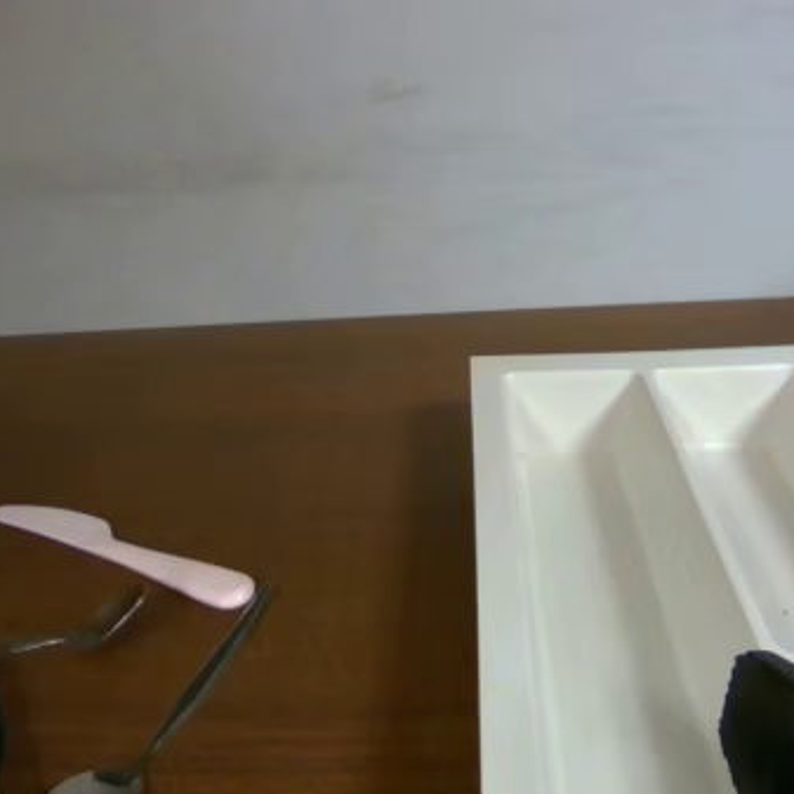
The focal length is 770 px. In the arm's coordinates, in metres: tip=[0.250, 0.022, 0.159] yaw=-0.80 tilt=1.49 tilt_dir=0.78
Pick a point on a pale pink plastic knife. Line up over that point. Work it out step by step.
Pale pink plastic knife: pixel (210, 585)
Where the gripper would land: below the image
Offset right in the image ≈ -0.087 m
Offset up in the image ≈ 0.207 m
Image right, in the arm's axes = (cos(yaw), sin(yaw)) = (cos(-0.80), sin(-0.80)) = (0.697, -0.717)
Image up, in the arm's axes = (-sin(yaw), cos(yaw)) = (0.717, 0.697)
Move = offset right · image right + offset up · image up = -0.087 · (0.697, -0.717) + 0.207 · (0.717, 0.697) = (0.088, 0.207) m
New position = tip + move = (0.250, 0.022) + (0.088, 0.207) = (0.338, 0.229) m
Distance to move = √(0.088² + 0.207²) = 0.225 m
Lined up to begin with (within 0.02 m)? 0.225 ≥ 0.02, so no
